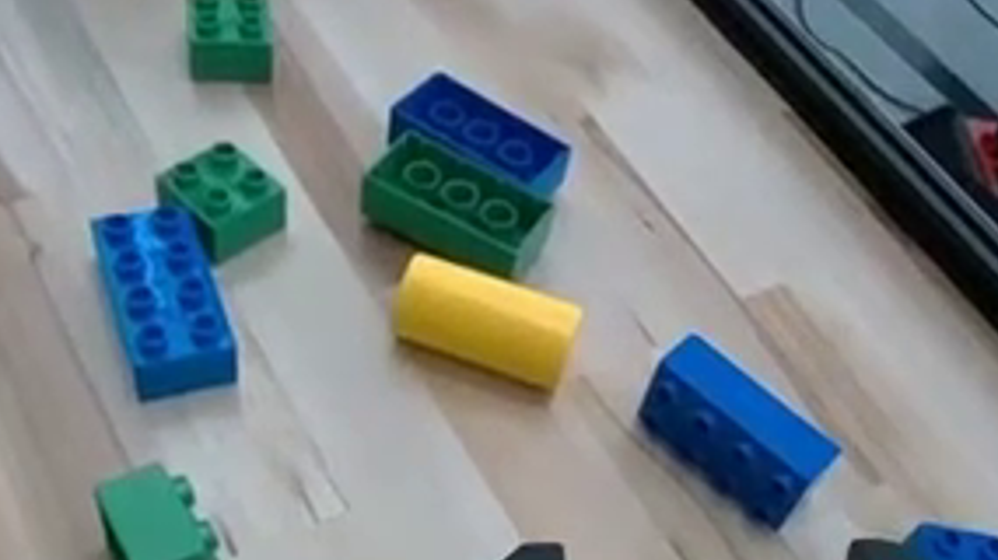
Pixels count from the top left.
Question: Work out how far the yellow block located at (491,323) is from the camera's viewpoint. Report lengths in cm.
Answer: I'd say 38.2 centimeters.

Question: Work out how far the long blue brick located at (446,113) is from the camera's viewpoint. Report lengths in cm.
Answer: I'd say 44.2 centimeters.

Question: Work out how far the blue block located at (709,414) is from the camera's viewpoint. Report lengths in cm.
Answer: I'd say 37.3 centimeters.

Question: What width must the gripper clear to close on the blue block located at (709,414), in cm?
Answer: Just about 3.5 centimeters.

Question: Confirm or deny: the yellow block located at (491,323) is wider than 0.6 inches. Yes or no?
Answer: yes

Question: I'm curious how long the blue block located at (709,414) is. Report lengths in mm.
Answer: My estimate is 63 millimeters.

